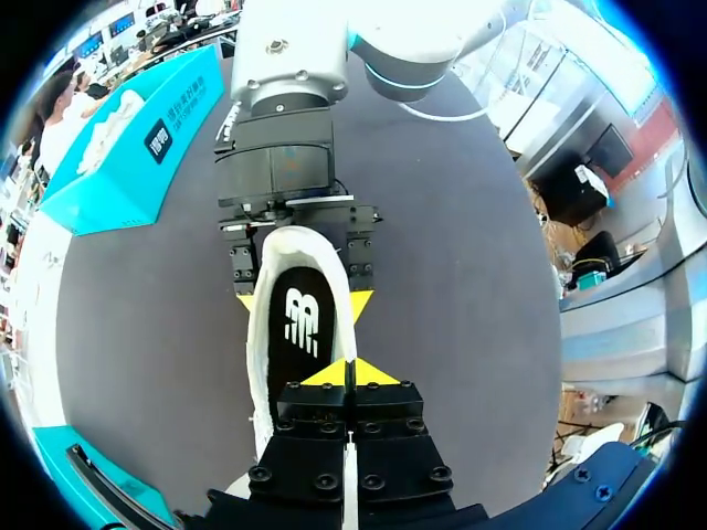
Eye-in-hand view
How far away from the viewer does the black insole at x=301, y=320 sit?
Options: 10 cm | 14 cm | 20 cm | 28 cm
20 cm
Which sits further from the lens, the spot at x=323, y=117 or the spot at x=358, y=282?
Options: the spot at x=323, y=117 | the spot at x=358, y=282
the spot at x=358, y=282
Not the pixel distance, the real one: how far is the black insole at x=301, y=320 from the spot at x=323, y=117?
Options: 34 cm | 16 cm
16 cm
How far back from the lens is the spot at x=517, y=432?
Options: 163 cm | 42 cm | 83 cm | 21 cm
21 cm
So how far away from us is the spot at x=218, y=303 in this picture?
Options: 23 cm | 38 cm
23 cm
